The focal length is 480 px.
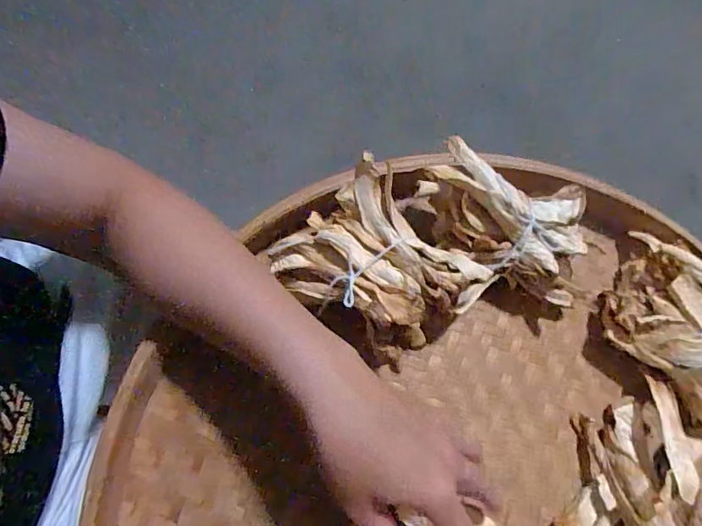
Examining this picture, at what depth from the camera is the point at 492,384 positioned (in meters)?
0.41

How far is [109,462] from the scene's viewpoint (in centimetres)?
36.8

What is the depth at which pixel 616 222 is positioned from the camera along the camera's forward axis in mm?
461

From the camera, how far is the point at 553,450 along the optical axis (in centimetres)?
39.5

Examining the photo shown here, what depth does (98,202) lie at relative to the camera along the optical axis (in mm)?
304

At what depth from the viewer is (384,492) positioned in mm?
280

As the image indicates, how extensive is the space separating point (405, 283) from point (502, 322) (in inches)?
5.00

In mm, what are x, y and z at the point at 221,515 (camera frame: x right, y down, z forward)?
(-100, 194, 369)

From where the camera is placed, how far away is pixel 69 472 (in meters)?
0.41

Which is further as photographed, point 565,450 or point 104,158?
point 565,450

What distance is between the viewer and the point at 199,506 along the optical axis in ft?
1.22

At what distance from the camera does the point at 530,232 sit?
386 millimetres

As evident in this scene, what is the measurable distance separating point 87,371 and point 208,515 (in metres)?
0.17

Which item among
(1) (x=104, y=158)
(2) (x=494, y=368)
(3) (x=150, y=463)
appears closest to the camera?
(1) (x=104, y=158)

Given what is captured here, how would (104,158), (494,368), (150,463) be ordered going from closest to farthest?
(104,158) < (150,463) < (494,368)

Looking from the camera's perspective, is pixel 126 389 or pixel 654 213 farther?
pixel 654 213

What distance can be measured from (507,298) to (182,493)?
314 millimetres

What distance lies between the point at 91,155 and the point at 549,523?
43.2 centimetres

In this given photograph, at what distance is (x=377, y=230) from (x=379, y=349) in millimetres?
89

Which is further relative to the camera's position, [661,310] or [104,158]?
[661,310]

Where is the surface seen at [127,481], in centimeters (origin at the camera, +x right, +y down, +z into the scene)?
(-17.2, 16.9, 37.0)

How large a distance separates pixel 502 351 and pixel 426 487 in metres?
0.17

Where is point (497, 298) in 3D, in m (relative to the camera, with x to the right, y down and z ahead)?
(0.131, 0.032, 0.430)
